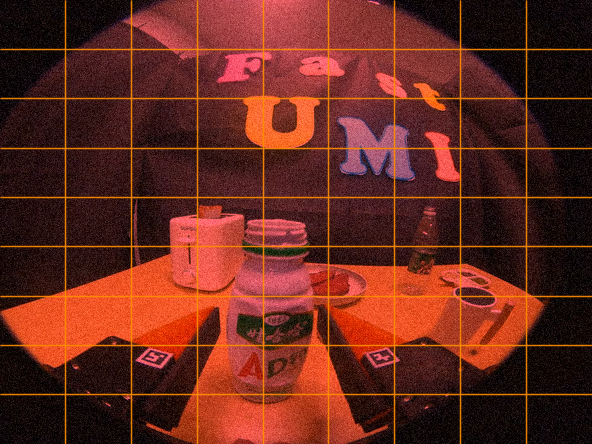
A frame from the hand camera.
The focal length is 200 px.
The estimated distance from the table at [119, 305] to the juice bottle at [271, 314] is 33.3 centimeters.
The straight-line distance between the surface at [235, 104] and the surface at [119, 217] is 74.7 centimeters.
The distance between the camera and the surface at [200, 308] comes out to 29.8 centimeters.
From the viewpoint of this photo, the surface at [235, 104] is 70.8 centimeters away.
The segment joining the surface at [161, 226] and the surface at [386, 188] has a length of 93.7 centimeters.
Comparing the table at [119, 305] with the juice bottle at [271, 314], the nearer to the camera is the juice bottle.
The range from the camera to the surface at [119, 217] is 60.5 centimeters.
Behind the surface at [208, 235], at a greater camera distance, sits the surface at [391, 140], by 37.6 centimeters.
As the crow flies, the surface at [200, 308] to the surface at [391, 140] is 92.2 centimeters.
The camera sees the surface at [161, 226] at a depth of 72.0 centimeters.
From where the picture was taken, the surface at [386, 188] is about 73.0 centimeters away.
